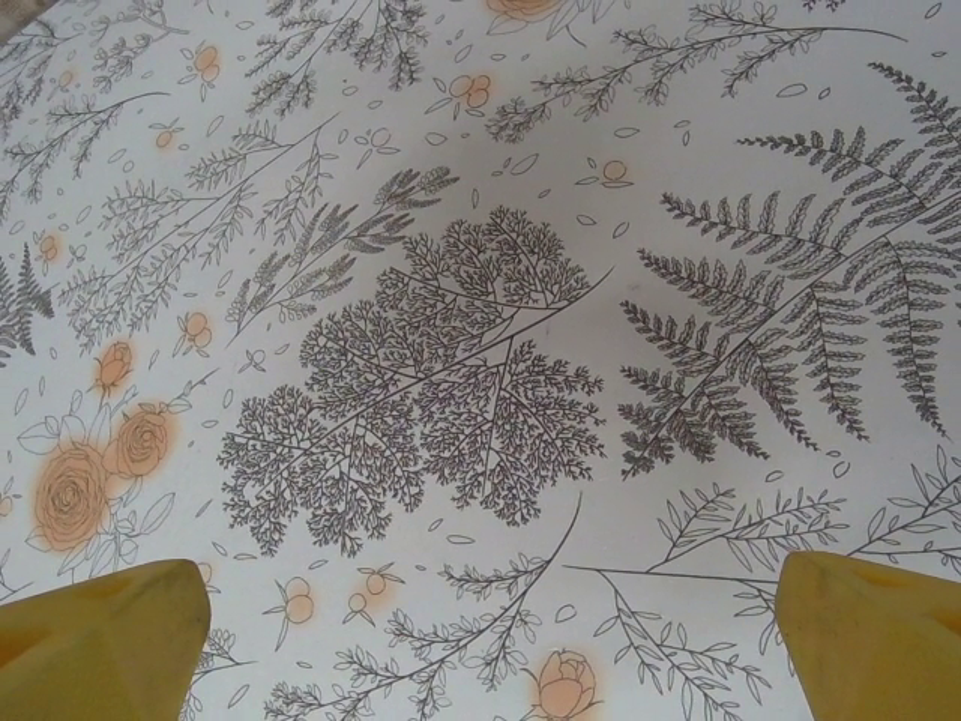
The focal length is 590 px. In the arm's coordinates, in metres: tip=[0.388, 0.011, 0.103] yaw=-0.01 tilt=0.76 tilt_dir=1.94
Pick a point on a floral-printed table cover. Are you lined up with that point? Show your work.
Floral-printed table cover: pixel (482, 326)
Where the gripper would land if lowered straight down: (588, 551)
Error right in the picture ~ -0.031 m
Error up in the picture ~ 0.073 m
Picture right, in the arm's axes = (cos(yaw), sin(yaw)) = (cos(-0.01), sin(-0.01)) = (1.000, -0.010)
Picture up, in the arm's axes = (-sin(yaw), cos(yaw)) = (0.010, 1.000)
Move = error right * picture right + error up * picture up = -0.031 * (1.000, -0.010) + 0.073 * (0.010, 1.000) = (-0.030, 0.073) m
New position = tip + move = (0.388, 0.011) + (-0.030, 0.073) = (0.358, 0.084) m
Length of the move = sqrt((-0.030)**2 + 0.073**2) = 0.079 m
Lined up (within 0.02 m)? 0.079 >= 0.02, so no
